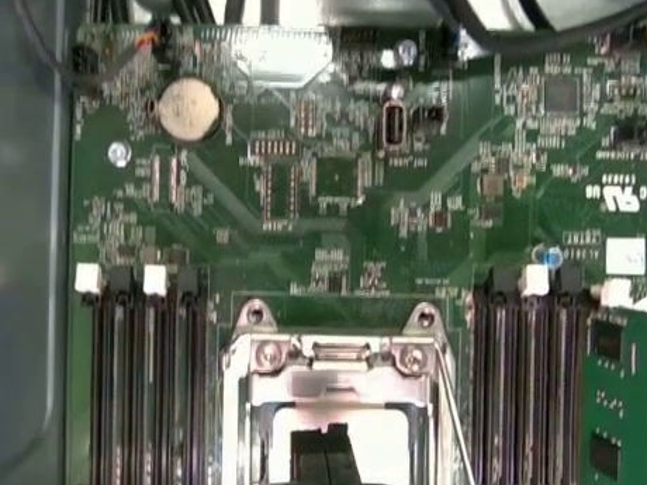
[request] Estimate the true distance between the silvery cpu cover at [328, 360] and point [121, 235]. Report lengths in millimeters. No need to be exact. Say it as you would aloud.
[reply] Seventy-nine millimetres.
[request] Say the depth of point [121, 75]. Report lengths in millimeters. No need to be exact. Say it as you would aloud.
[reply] One hundred eighty millimetres.
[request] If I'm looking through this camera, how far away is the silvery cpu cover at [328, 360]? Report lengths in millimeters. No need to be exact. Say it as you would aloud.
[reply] One hundred seventy-nine millimetres.
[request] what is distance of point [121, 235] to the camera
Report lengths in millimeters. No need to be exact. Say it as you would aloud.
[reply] One hundred eighty-one millimetres.
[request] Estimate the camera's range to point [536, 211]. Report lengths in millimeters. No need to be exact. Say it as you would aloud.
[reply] One hundred eighty-eight millimetres.
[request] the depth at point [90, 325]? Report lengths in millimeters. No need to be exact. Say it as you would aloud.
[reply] One hundred eighty millimetres.
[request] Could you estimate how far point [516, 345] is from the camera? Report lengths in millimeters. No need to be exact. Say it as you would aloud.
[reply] One hundred eighty-five millimetres.
